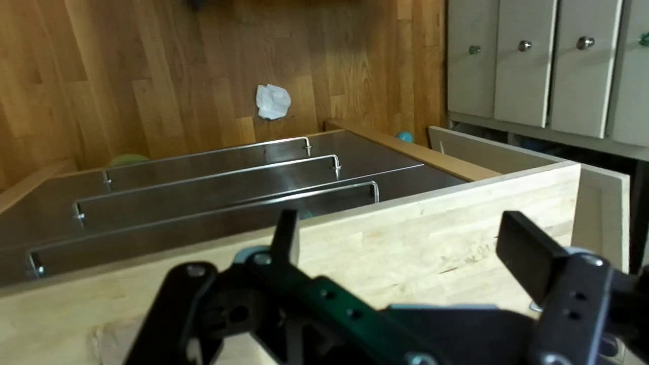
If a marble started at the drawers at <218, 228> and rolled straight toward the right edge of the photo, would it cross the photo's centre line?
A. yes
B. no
A. yes

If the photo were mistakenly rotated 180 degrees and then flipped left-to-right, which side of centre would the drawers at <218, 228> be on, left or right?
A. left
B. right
A. left

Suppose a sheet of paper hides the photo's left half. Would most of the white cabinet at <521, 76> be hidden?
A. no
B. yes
A. no

